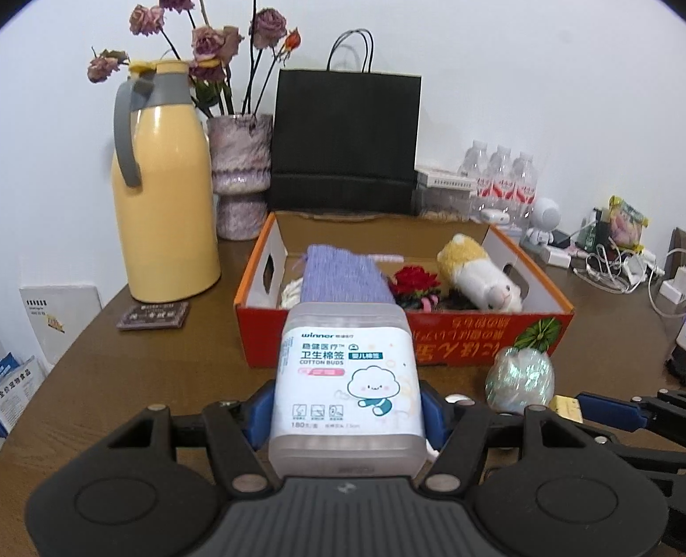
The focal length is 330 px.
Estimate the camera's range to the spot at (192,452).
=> 7.5 inches
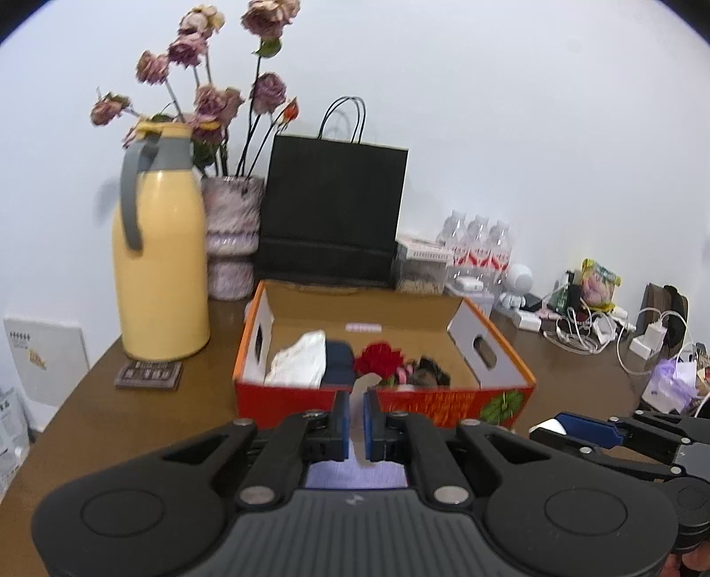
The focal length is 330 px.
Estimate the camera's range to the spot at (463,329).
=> 19.8 inches
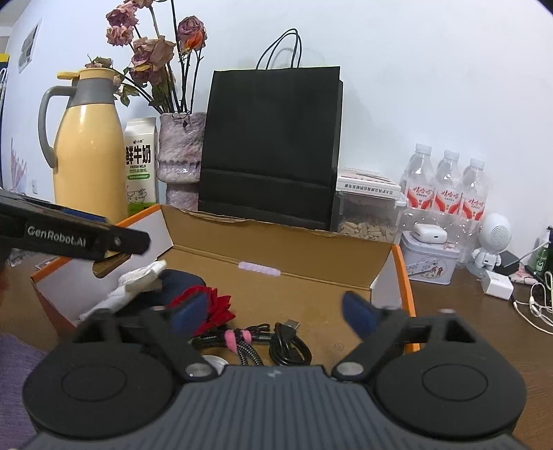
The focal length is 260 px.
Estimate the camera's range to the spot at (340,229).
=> 16.6 inches
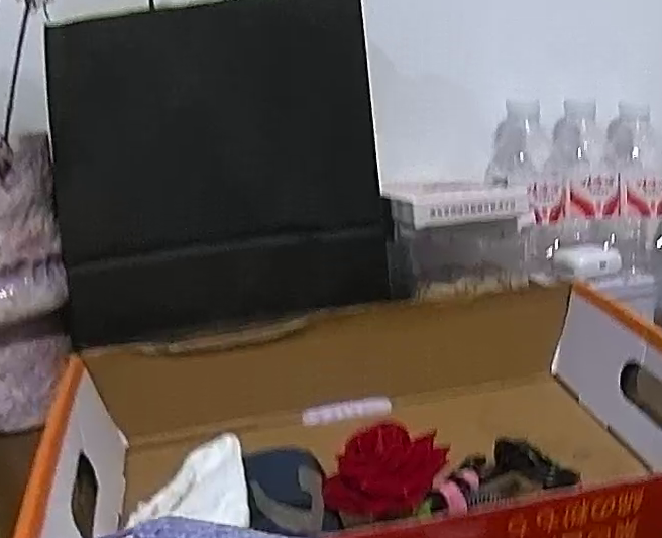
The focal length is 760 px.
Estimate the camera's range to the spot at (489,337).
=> 19.0 inches
